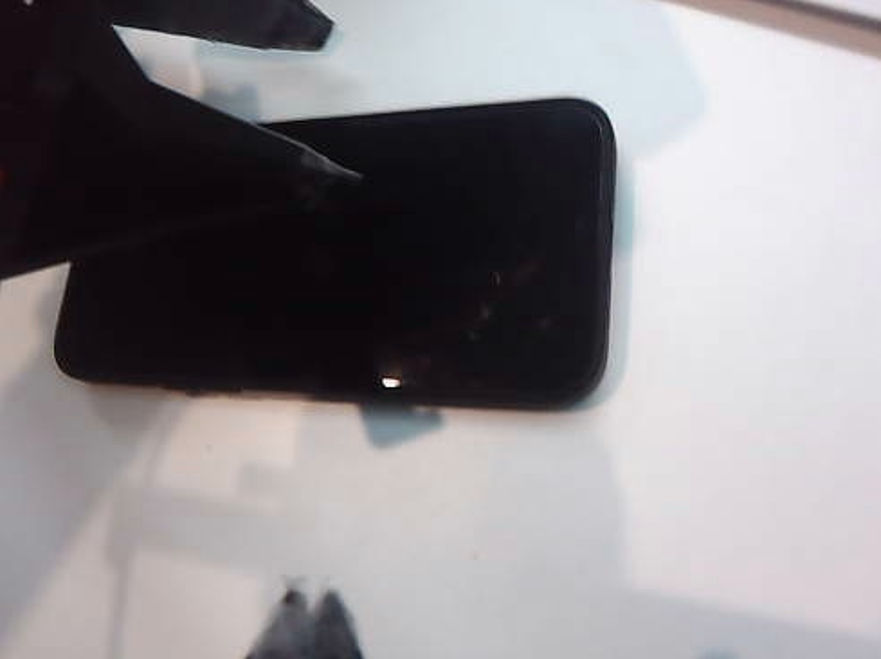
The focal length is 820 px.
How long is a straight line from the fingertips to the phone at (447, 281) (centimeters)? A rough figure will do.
12 cm
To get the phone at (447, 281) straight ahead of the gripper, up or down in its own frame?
down
